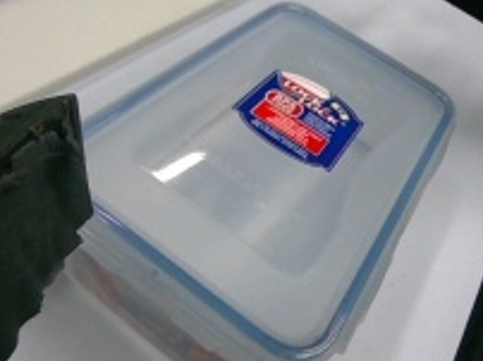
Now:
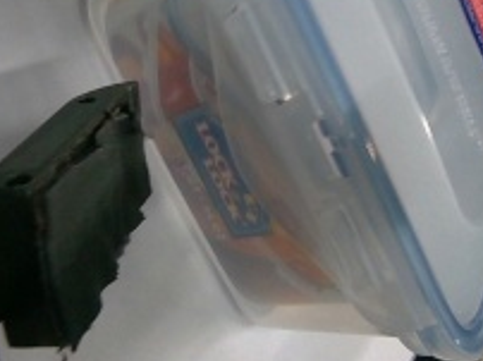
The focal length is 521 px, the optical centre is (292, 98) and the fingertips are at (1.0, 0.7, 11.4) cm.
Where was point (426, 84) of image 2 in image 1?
[232, 212]
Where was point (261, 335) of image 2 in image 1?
out of view
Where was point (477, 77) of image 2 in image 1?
[289, 175]
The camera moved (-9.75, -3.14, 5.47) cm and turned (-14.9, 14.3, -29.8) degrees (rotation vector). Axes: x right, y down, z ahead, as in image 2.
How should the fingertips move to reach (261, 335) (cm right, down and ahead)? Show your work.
Same point in image 1: out of view, so can't triangulate
Estimated depth ≈ 15.5 cm
Right of the camera = (x − centre x) × depth / focal length = (261 − 292) × 15.5 / 521 = -0.9 cm
Down from the camera = (y − centre y) × depth / focal length = (335 − 98) × 15.5 / 521 = 7.1 cm
Offset = (right, down, depth) − fingertips = (-0.9, 7.1, 15.5) − (1.0, 0.7, 11.4) = (-1.9, 6.4, 4.1) cm
Between the fingers? no
